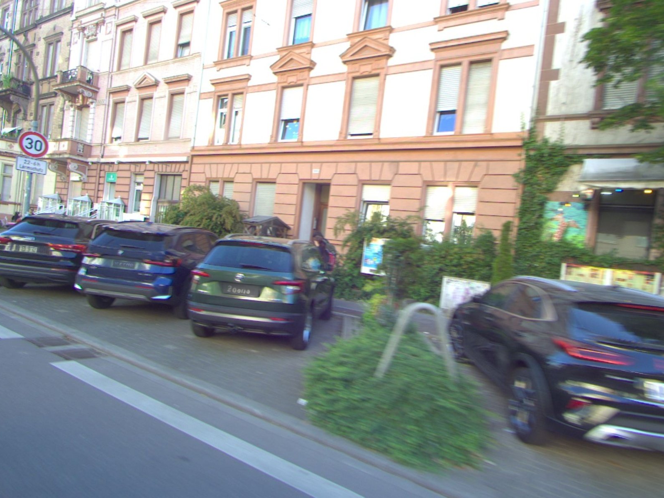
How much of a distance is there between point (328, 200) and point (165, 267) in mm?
9806

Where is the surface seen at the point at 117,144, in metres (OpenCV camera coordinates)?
(-11.26, -5.27, 22.22)

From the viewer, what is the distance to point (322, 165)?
14706 millimetres

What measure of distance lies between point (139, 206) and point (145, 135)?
11.4 ft

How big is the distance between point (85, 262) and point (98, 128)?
19331mm

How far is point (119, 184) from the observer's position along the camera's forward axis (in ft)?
71.4

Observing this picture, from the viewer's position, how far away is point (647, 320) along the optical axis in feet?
10.9

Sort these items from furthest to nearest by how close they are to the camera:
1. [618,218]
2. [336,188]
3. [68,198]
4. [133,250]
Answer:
[68,198] > [336,188] > [618,218] > [133,250]

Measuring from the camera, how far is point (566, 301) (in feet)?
12.3

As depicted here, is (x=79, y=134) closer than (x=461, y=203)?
No

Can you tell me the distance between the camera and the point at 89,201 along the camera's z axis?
74.1 feet

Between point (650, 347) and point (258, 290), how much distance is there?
430 cm

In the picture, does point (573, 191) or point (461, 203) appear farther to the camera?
point (461, 203)

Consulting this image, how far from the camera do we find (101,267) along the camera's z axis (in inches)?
270

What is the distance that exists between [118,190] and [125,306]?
1575 cm

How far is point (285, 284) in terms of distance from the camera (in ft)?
18.5

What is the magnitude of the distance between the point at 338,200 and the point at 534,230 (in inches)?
251

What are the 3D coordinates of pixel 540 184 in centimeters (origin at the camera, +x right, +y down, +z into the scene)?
(553, -163, 1068)

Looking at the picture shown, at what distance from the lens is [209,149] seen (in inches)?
707

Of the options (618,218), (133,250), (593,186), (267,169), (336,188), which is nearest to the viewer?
(133,250)

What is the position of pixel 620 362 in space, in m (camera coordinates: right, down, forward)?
(2.25, 0.85, 3.08)

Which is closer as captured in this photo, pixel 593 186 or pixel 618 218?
pixel 593 186

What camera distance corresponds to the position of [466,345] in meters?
5.92
